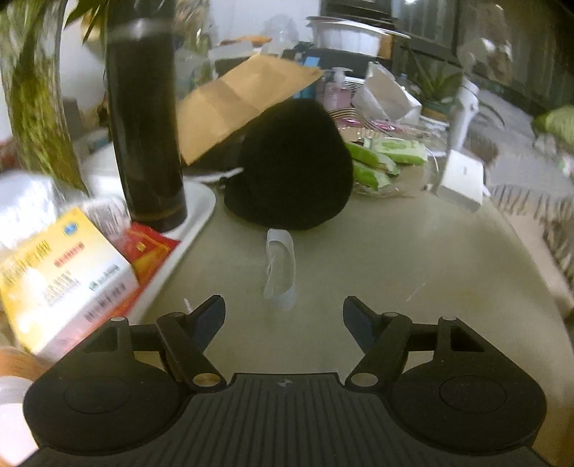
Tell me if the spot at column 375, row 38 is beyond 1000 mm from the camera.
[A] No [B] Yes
A
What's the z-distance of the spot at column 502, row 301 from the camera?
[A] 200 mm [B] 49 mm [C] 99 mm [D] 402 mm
A
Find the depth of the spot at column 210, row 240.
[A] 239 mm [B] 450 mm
A
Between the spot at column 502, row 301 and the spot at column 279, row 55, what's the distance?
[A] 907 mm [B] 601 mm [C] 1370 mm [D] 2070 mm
B
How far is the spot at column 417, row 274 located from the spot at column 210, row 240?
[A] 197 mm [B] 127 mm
A
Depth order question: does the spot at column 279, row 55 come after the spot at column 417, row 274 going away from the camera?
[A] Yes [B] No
A
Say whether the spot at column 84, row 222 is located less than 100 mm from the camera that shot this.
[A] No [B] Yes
A
